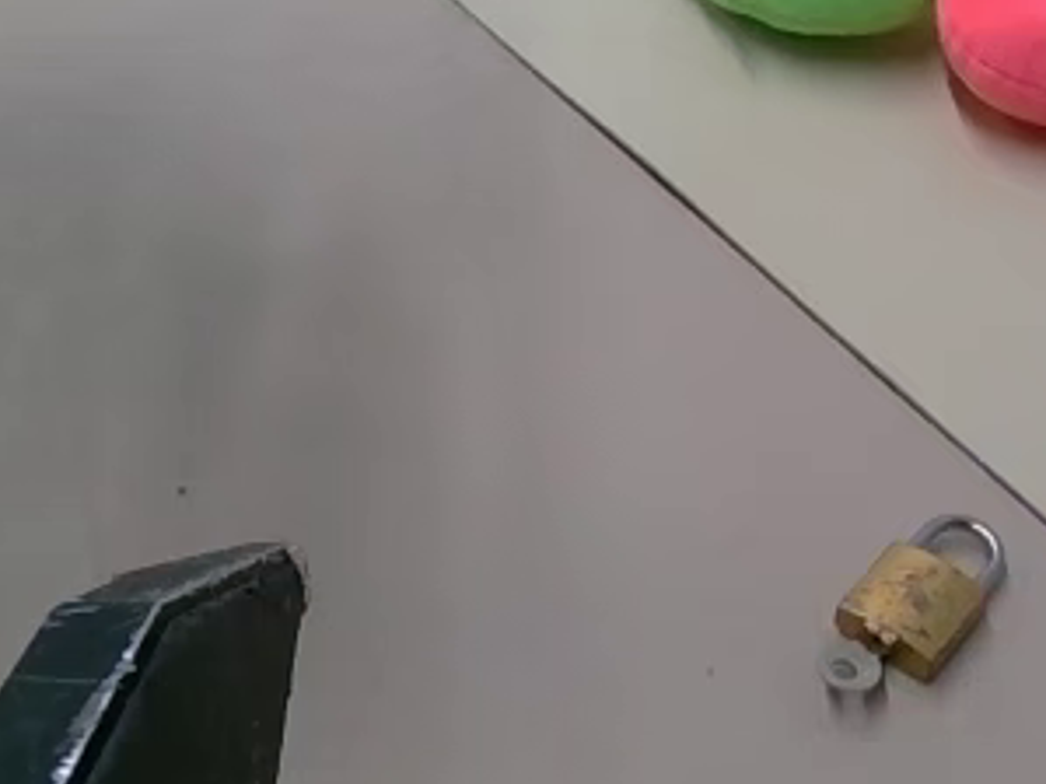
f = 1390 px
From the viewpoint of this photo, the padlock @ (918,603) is 27.9 centimetres away.
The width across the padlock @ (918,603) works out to 2.3 centimetres.
